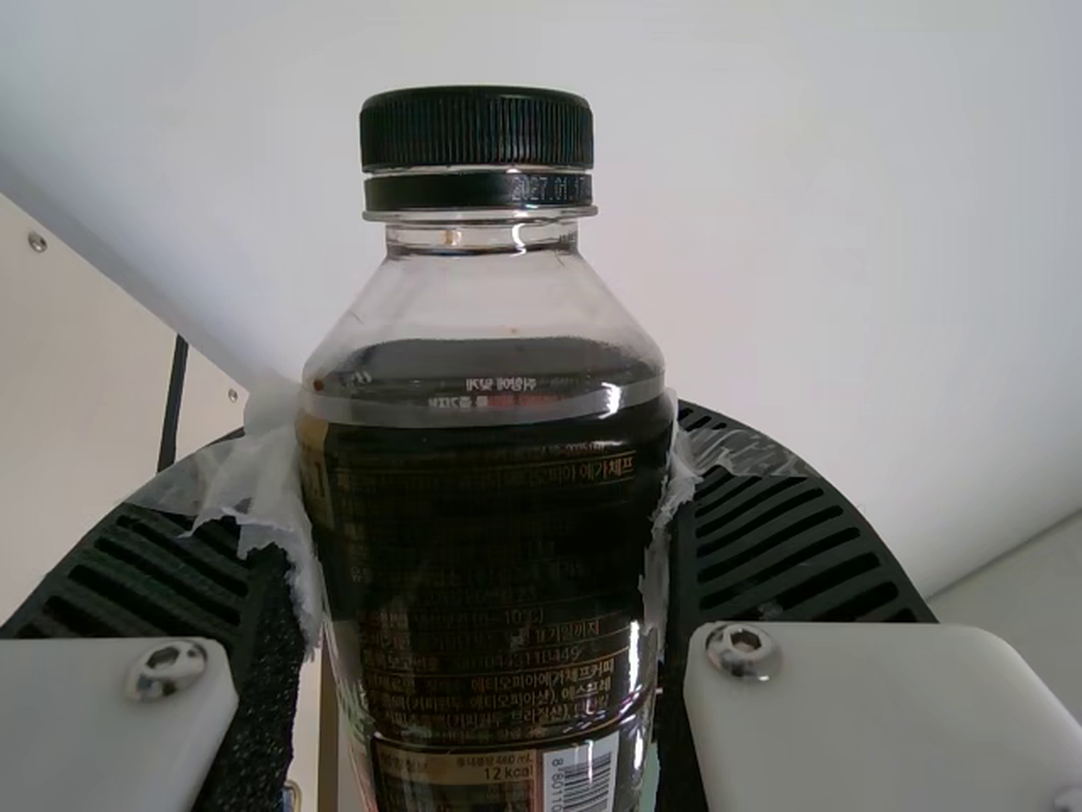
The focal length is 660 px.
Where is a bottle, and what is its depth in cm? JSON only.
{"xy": [486, 418], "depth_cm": 8.8}
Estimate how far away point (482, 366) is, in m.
0.092
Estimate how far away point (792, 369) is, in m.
0.782
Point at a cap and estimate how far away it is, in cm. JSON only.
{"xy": [513, 148], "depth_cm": 9.4}
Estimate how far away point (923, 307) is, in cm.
73.5
